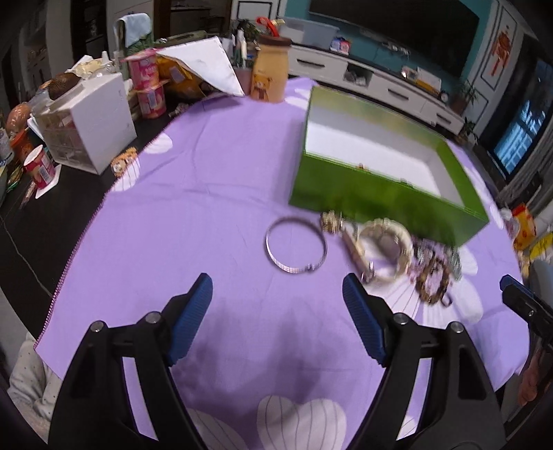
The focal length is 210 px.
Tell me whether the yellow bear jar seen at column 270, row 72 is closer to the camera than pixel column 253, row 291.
No.
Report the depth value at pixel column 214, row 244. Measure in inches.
Approximately 7.6 inches.
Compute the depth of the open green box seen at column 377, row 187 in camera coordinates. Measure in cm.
Approximately 18.5 centimeters.
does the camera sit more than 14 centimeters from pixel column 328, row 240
Yes.
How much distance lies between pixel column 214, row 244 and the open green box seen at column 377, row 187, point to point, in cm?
Approximately 16.4 centimeters.
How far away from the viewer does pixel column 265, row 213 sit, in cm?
Approximately 22.2 centimeters.
